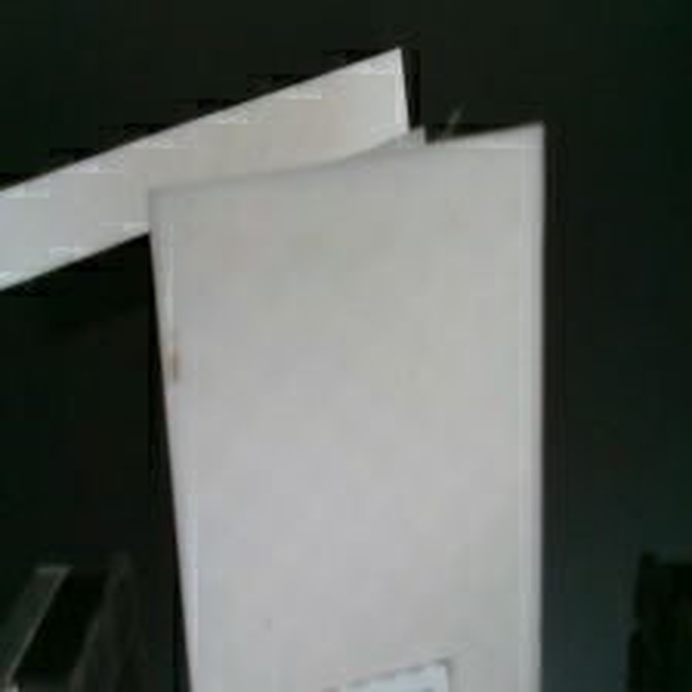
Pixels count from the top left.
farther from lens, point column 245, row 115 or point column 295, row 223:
point column 245, row 115
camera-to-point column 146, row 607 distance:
243 mm
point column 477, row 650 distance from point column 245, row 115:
157 mm
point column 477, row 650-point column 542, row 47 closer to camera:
point column 477, row 650
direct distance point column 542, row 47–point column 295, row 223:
217 mm
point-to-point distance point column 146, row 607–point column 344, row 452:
204 mm
